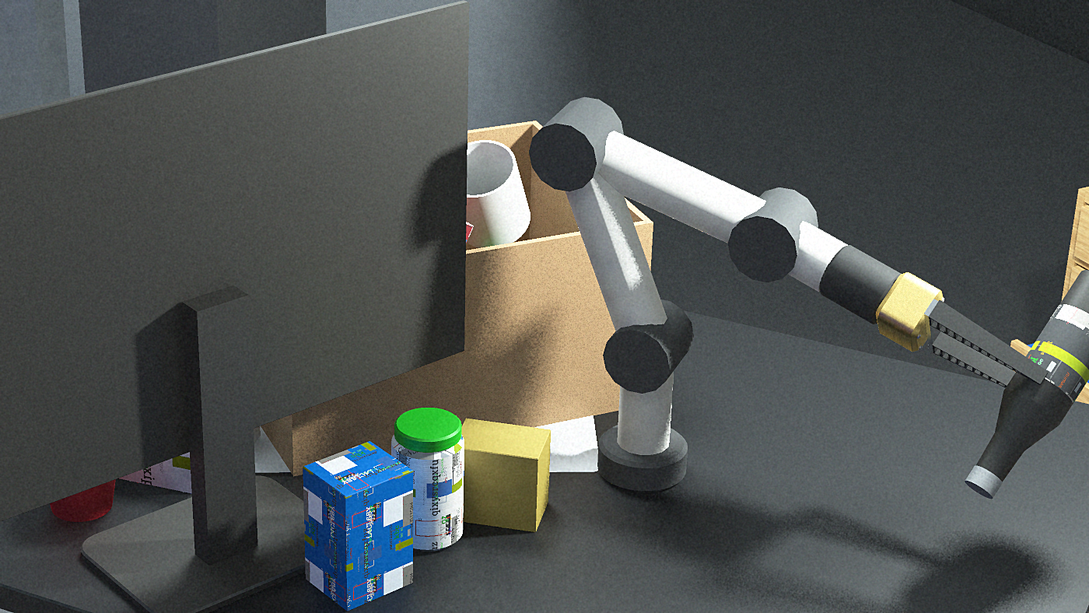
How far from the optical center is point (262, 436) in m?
2.30

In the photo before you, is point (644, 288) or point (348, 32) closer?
point (348, 32)

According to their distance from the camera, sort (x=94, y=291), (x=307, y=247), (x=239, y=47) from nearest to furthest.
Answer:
(x=94, y=291) < (x=307, y=247) < (x=239, y=47)

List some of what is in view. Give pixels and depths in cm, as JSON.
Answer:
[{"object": "jar", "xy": [433, 474], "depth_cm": 207.3}]

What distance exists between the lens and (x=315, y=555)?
2.04 metres

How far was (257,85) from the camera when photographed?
193.2 centimetres

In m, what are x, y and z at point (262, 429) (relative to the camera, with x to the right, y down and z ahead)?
(-0.299, 0.131, 2.317)

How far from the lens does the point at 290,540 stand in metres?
2.11

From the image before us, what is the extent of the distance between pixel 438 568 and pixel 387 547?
0.08 m

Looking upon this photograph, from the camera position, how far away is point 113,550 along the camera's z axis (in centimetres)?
208.7

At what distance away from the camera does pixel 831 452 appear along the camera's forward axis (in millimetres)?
2310

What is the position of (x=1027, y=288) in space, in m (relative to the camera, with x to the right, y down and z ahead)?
(0.935, -0.034, 4.237)

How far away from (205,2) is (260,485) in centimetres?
143.3

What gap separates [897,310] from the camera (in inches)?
81.69

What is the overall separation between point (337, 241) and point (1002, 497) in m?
0.73

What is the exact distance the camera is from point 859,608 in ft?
6.74

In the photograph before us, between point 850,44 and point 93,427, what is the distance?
3.75m

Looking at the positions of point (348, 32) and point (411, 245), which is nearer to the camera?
point (348, 32)
